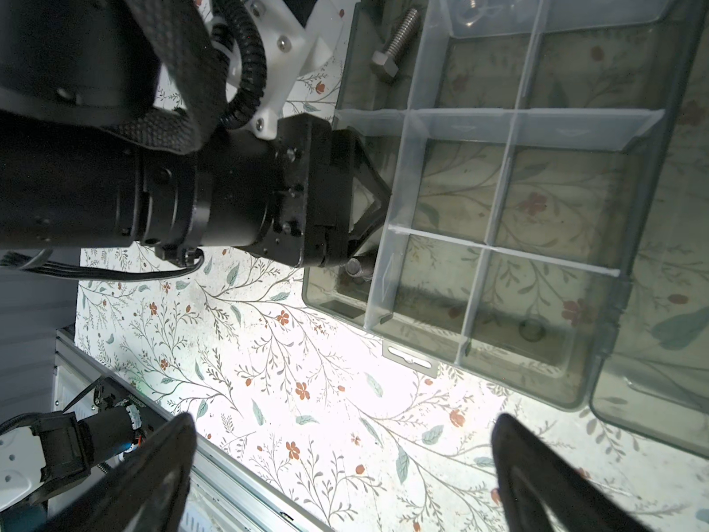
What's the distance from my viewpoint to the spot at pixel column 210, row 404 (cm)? 38.0 cm
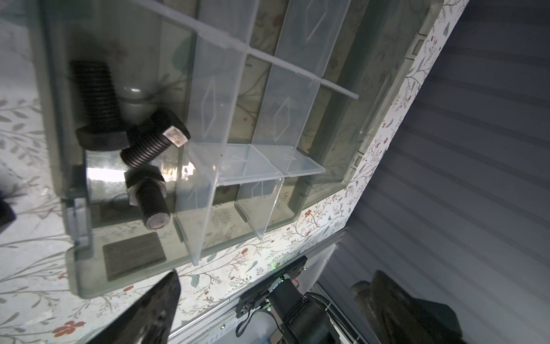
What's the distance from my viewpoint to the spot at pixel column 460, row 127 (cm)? 42.2 cm
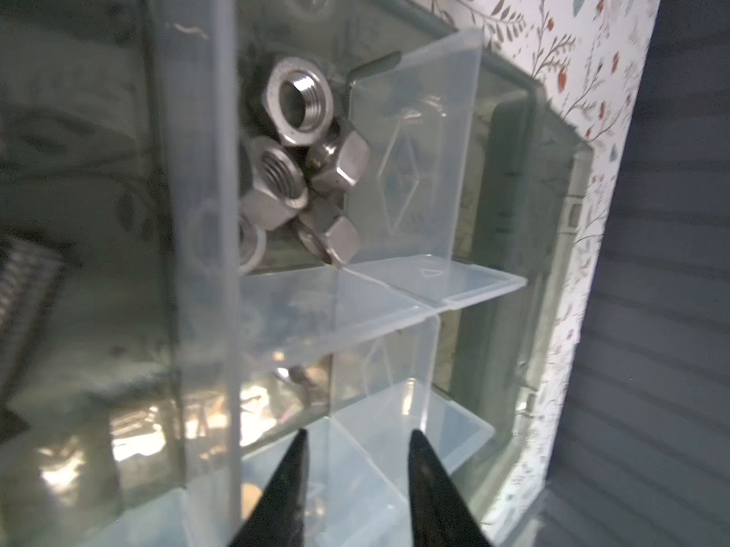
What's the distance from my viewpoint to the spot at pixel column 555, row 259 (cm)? 30.3 cm
